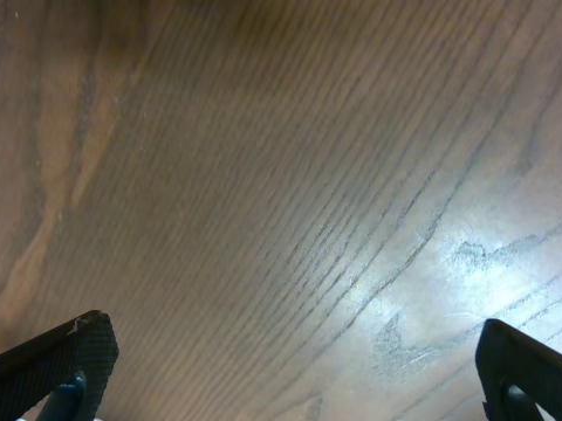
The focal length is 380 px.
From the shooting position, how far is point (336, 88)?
17.4 cm

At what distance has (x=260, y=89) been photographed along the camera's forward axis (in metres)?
0.177

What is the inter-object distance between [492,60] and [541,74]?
0.023 metres

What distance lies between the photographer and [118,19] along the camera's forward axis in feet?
0.566

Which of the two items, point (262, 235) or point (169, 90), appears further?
point (262, 235)

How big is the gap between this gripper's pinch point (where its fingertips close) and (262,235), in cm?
11.1

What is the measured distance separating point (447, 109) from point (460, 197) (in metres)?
0.044

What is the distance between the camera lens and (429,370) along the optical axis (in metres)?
0.223

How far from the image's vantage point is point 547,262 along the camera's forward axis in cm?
19.2

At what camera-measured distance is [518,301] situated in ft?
0.662

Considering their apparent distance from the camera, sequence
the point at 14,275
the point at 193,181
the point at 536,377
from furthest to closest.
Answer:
the point at 14,275, the point at 193,181, the point at 536,377

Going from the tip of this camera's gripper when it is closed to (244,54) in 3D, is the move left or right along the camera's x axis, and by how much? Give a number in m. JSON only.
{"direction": "left", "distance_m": 0.019}

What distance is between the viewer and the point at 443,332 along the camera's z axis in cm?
21.3

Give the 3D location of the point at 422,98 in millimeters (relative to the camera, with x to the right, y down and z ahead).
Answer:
(65, -51, 171)

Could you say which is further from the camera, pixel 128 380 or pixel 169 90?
pixel 128 380

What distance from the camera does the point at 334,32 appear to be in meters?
0.166

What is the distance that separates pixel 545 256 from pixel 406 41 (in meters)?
0.130

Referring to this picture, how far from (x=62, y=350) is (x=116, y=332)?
0.173 m

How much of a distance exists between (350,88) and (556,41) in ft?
0.292

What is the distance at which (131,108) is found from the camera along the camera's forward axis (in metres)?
0.186

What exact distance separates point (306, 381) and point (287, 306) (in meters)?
0.055

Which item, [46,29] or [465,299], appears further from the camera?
[465,299]

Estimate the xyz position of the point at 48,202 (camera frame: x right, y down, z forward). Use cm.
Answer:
(-12.6, -0.4, 20.9)

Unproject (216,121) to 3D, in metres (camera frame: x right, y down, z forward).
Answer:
(-0.031, -0.043, 0.184)

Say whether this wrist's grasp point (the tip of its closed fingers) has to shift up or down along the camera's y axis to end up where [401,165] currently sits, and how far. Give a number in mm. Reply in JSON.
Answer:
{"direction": "up", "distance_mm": 56}

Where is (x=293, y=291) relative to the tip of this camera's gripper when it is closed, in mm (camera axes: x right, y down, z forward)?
(5, 11, 118)

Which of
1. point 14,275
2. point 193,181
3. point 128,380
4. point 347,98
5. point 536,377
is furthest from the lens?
point 128,380
